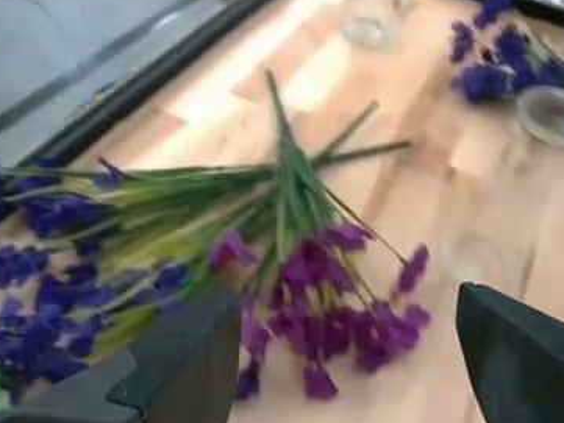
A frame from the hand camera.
the spot at pixel 496,114 distance from viewpoint - 19.3in.
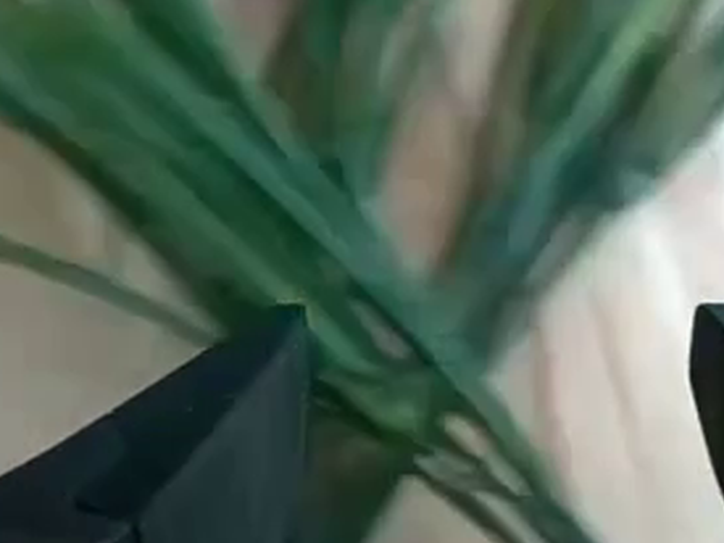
the spot at pixel 93,473 distance from viewpoint - 2.6in.
